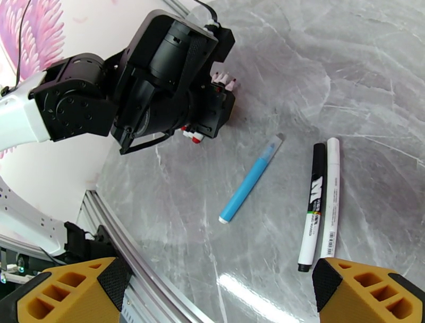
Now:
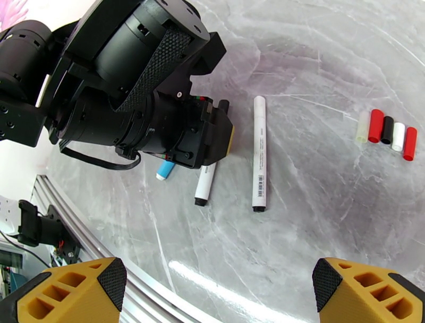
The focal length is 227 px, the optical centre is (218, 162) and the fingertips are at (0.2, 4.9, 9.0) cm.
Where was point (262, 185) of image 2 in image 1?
[332, 242]
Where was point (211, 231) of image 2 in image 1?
[274, 281]
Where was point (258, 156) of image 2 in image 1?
[331, 210]
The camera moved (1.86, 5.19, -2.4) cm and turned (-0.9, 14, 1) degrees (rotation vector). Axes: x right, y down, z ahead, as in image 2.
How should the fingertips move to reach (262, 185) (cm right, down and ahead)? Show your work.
In image 1: (332, 242)
Lens distortion: too large to triangulate
Estimated depth ≈ 24.4 cm
Right of the camera = (x − centre x) × depth ÷ focal length = (262 − 218) × 24.4 ÷ 227 = 4.7 cm
Down from the camera = (y − centre y) × depth ÷ focal length = (185 − 162) × 24.4 ÷ 227 = 2.5 cm
From the fingertips = (right, down, depth) − fingertips = (4.7, 2.5, 24.4) − (0.2, 4.9, 9.0) = (4.5, -2.4, 15.4) cm
Between the fingers? no
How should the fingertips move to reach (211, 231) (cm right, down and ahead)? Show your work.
In image 1: (274, 281)
Lens distortion: too large to triangulate
Estimated depth ≈ 26.6 cm
Right of the camera ≈ -0.9 cm
Down from the camera ≈ 8.3 cm
From the fingertips = (right, down, depth) − fingertips = (-0.9, 8.3, 26.6) − (0.2, 4.9, 9.0) = (-1.1, 3.4, 17.6) cm
Between the fingers? no
